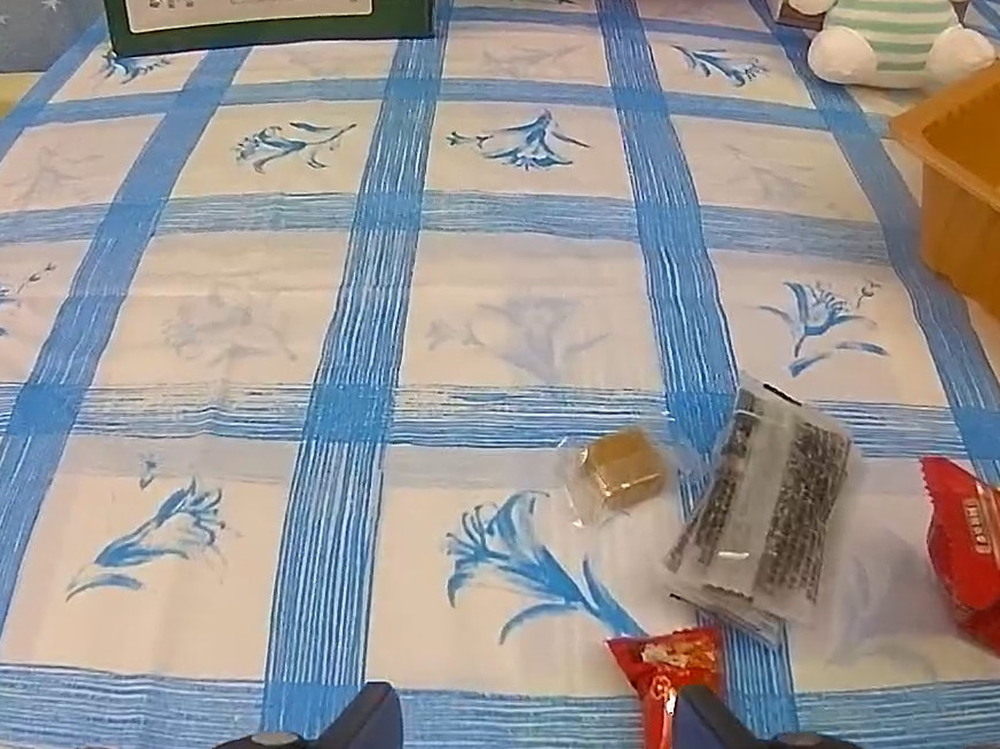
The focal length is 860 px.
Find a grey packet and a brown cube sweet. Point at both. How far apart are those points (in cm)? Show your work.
Grey packet: at (773, 503), depth ~ 24.3 cm
Brown cube sweet: at (624, 468), depth ~ 26.0 cm
Difference across the image ~ 4.3 cm
Depth difference = 26.0 - 24.3 = 1.7 cm
Total distance = sqrt(difference across the image**2 + depth difference**2) = sqrt(4.3**2 + 1.7**2) = 4.6 cm
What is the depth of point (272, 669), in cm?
22.5
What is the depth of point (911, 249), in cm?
35.4
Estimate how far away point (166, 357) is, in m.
0.289
